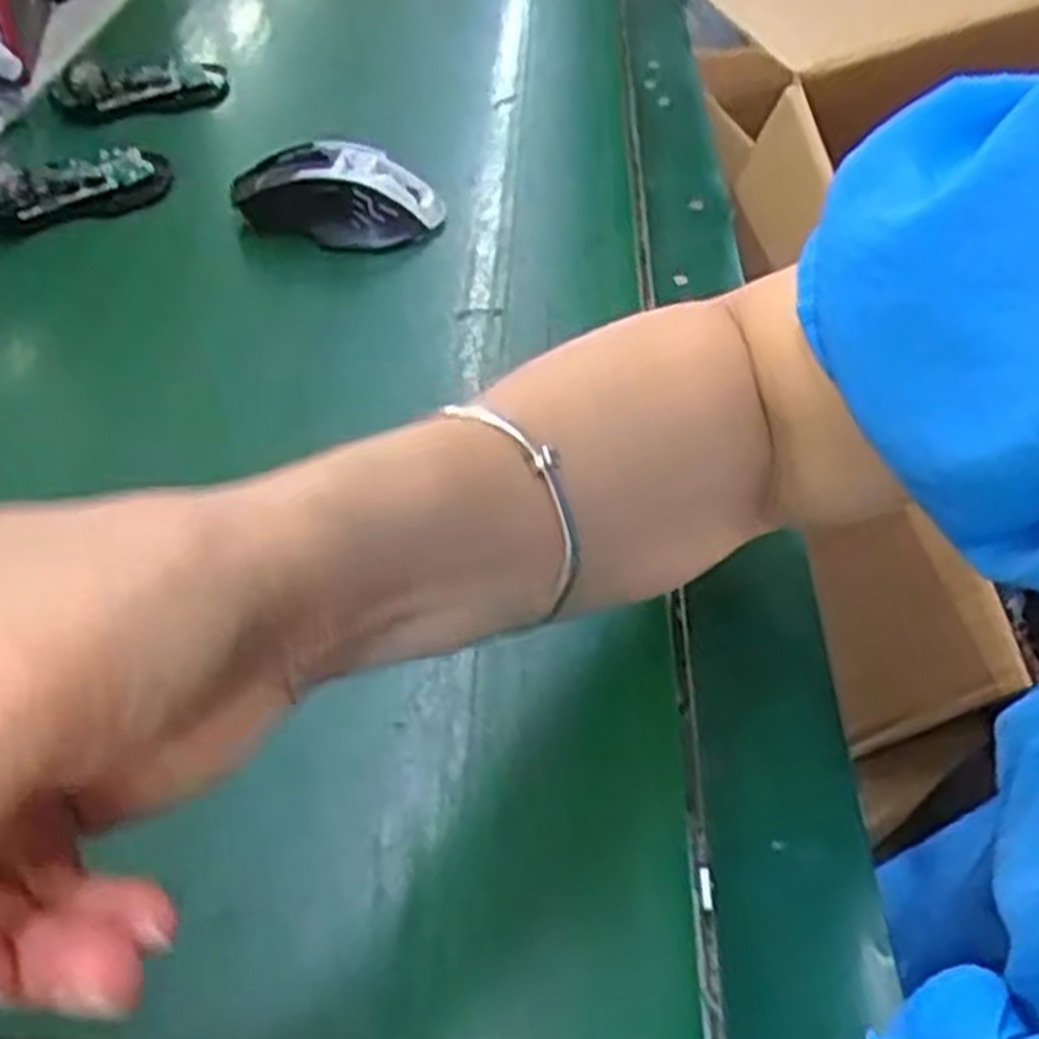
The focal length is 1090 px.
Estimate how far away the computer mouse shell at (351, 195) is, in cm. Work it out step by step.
Endpoints: (230, 197), (445, 207)
True size ~ 11.9 cm
Apparent size = sqrt((445 - 230)**2 + (207 - 197)**2) = 215 px
Depth = focal length * true size / apparent size = 1090 * 11.9 / 215 = 60.3 cm
